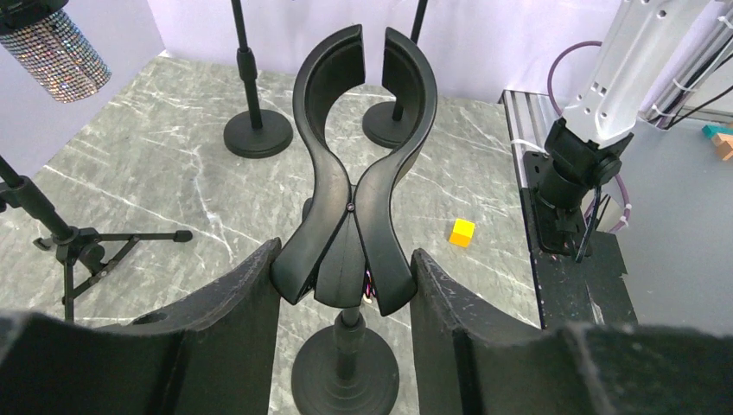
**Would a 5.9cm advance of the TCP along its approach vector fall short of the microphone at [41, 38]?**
Yes

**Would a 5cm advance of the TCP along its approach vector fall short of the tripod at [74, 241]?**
Yes

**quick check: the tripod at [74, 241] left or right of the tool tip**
left

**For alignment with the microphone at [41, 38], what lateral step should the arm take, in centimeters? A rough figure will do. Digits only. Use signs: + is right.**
-18

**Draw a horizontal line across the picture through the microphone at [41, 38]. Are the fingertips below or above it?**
Below

